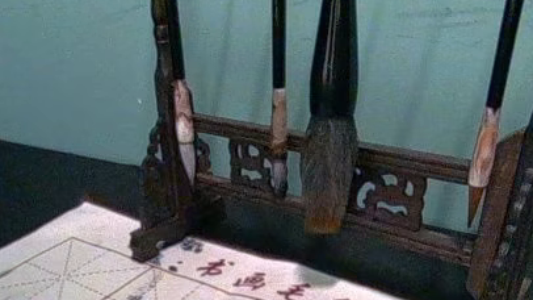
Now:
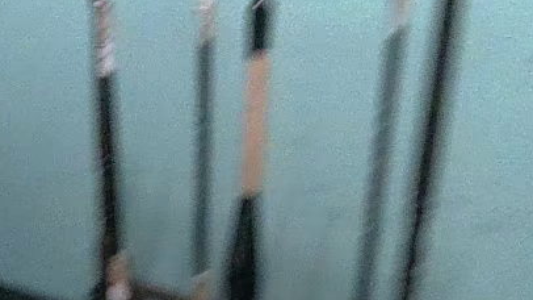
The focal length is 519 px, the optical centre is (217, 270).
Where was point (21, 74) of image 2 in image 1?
out of view
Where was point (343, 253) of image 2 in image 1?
[449, 68]
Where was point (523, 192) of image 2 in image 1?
out of view
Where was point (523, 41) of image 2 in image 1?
out of view
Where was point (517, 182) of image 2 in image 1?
out of view
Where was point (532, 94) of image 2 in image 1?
out of view
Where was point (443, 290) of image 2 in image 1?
out of view
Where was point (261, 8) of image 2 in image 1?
out of view
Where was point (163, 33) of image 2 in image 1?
out of view
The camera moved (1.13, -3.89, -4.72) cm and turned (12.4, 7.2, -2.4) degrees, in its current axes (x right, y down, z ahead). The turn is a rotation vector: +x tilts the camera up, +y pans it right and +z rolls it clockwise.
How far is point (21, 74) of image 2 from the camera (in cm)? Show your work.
Match in image 1: out of view, so can't triangulate
Depth: about 59.2 cm
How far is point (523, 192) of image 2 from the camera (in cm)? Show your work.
Match in image 1: out of view, so can't triangulate
Depth: about 36.9 cm
